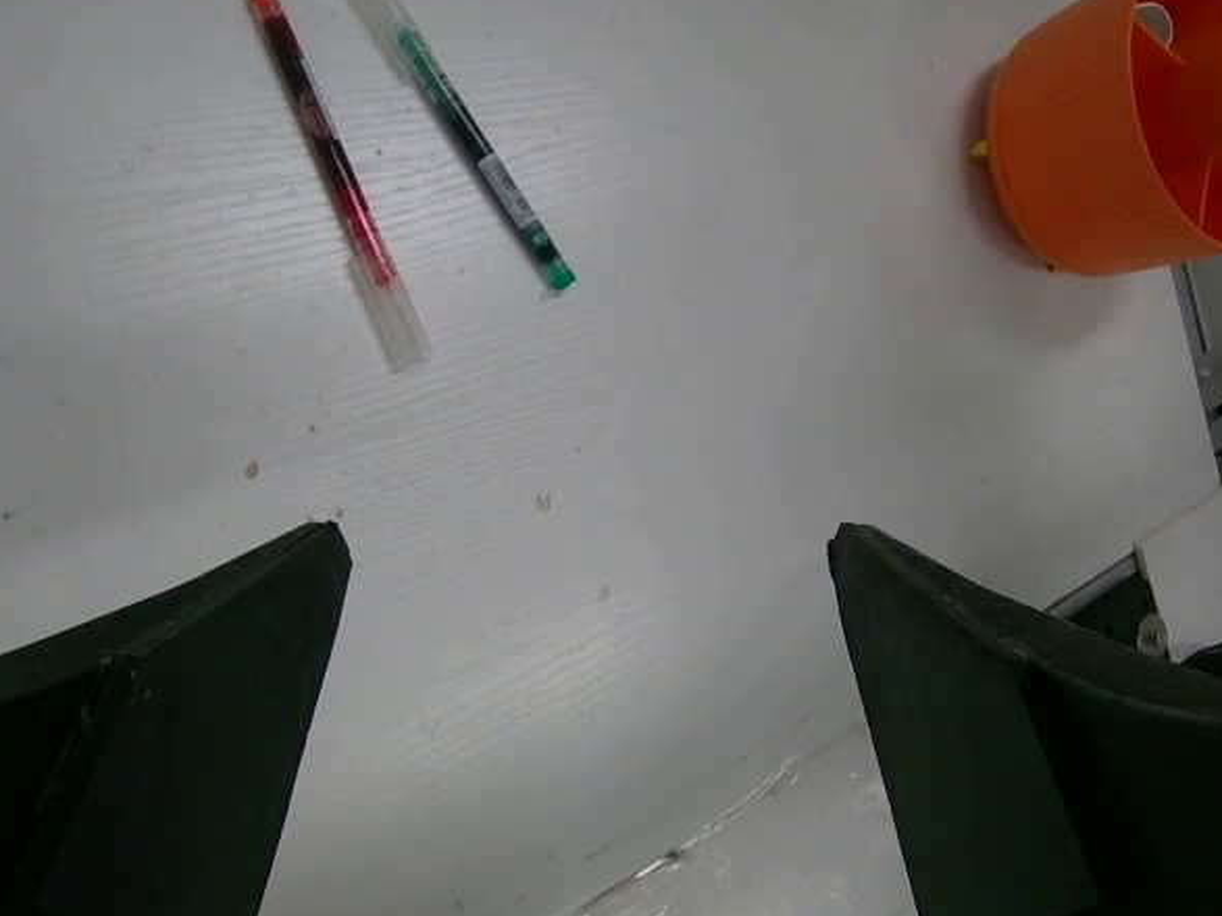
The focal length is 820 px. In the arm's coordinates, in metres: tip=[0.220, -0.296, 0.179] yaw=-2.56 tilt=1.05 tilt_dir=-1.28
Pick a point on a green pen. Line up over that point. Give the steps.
Green pen: pixel (375, 1)
Going straight down, the gripper lands at: (398, 534)
Gap right in the image ≈ -0.015 m
Gap up in the image ≈ 0.200 m
Image right, in the arm's axes = (cos(yaw), sin(yaw)) = (cos(-2.56), sin(-2.56)) = (-0.836, -0.549)
Image up, in the arm's axes = (-sin(yaw), cos(yaw)) = (0.549, -0.836)
Move = gap right · image right + gap up · image up = -0.015 · (-0.836, -0.549) + 0.200 · (0.549, -0.836) = (0.122, -0.159) m
Target = tip + move = (0.220, -0.296) + (0.122, -0.159) = (0.342, -0.455) m
Distance to move = √(0.122² + (-0.159)²) = 0.200 m
Lined up to begin with (within 0.02 m)? 0.200 ≥ 0.02, so no
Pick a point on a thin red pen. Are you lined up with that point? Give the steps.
Thin red pen: pixel (386, 294)
Going straight down, the gripper lands at: (398, 534)
Gap right in the image ≈ -0.008 m
Gap up in the image ≈ 0.089 m
Image right, in the arm's axes = (cos(yaw), sin(yaw)) = (cos(-2.56), sin(-2.56)) = (-0.836, -0.549)
Image up, in the arm's axes = (-sin(yaw), cos(yaw)) = (0.549, -0.836)
Move = gap right · image right + gap up · image up = -0.008 · (-0.836, -0.549) + 0.089 · (0.549, -0.836) = (0.056, -0.070) m
Target = tip + move = (0.220, -0.296) + (0.056, -0.070) = (0.276, -0.366) m
Distance to move = √(0.056² + (-0.070)²) = 0.090 m
Lined up (within 0.02 m)? 0.090 ≥ 0.02, so no
